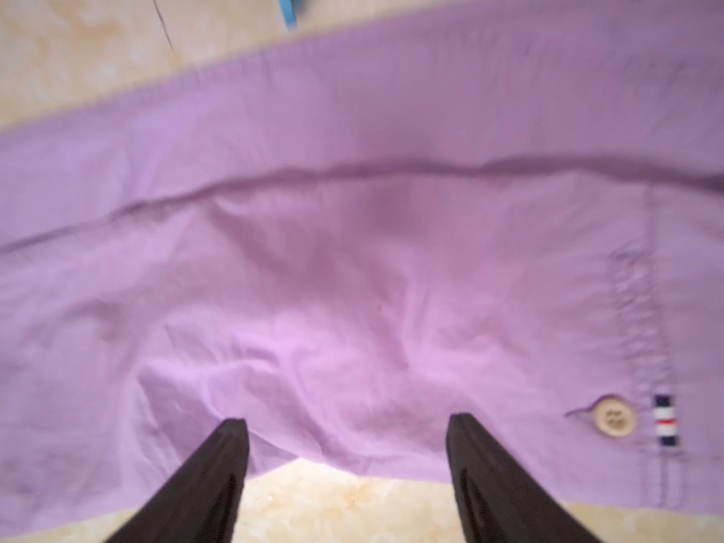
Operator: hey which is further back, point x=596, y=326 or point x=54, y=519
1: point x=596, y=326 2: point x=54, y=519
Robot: 2
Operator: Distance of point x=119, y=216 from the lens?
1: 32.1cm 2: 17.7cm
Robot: 2
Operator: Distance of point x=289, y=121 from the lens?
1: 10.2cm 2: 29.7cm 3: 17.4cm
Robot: 3
